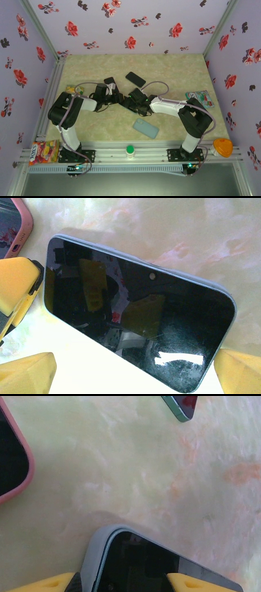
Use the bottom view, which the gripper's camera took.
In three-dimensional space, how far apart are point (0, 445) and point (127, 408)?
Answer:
The real-world distance between point (0, 445) and point (127, 408) is approximately 9.3 centimeters.
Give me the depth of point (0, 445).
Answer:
From the viewpoint of this photo, point (0, 445) is 7.9 centimeters away.
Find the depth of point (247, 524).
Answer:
Measured from the camera, point (247, 524) is 28.3 centimeters away.
